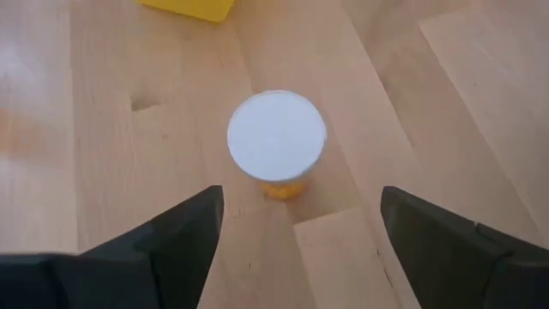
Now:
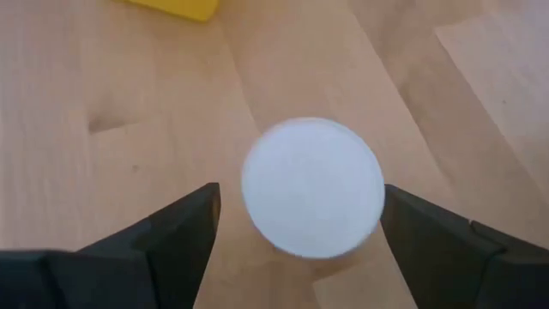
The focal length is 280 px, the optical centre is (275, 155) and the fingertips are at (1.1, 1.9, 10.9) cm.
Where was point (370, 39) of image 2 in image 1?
[358, 34]
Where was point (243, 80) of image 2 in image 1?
[249, 70]
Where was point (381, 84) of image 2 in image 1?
[364, 72]
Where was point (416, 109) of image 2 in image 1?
[394, 93]
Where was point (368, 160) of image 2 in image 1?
[319, 128]
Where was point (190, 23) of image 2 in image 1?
[209, 24]
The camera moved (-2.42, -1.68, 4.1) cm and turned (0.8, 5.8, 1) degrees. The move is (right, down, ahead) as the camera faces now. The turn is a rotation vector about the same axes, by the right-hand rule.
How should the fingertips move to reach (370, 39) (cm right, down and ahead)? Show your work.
In image 1: (358, 34)
Lens distortion: small
With the camera's turn undone = (358, 34) rotated by (-0.8, -5.8, -1) degrees = (326, 40)
Disparity in x = 326 - 370 = -44 px
Pixels from centre = 326 - 275 = 51 px
Depth = (focal length · move right - pixels from centre · move ahead) / disparity = (280 · (-2.42) - 51 · 4.1) / (-44) = (-677.6 - 209.1) / (-44) = -886.7 / (-44) = 20.2 cm
Right of the camera = (x - centre x) · depth / focal length = (370 - 275) · 20.2 / 280 = 6.9 cm
Down from the camera = (y - centre y) · depth / focal length = (39 - 155) · 20.2 / 280 = -8.4 cm
From the fingertips = (right, down, depth) - fingertips = (6.9, -8.4, 20.2) - (1.1, 1.9, 10.9) = (5.8, -10.3, 9.3) cm
If I closed now, would that point be between the fingertips? no
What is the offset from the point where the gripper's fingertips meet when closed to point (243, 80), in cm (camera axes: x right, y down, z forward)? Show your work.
In image 1: (249, 70)
Lens distortion: small
With the camera's turn undone = (249, 70) rotated by (-0.8, -5.8, -1) degrees = (219, 74)
Disparity in x = 219 - 243 = -24 px
Pixels from centre = 219 - 275 = -56 px
Depth = (focal length · move right - pixels from centre · move ahead) / disparity = (280 · (-2.42) - (-56) · 4.1) / (-24) = (-677.6 - (-229.6)) / (-24) = -448 / (-24) = 18.7 cm
Right of the camera = (x - centre x) · depth / focal length = (243 - 275) · 18.7 / 280 = -2.1 cm
Down from the camera = (y - centre y) · depth / focal length = (80 - 155) · 18.7 / 280 = -5.0 cm
From the fingertips = (right, down, depth) - fingertips = (-2.1, -5.0, 18.7) - (1.1, 1.9, 10.9) = (-3.2, -6.9, 7.8) cm
If I closed now, would that point be between the fingertips? no
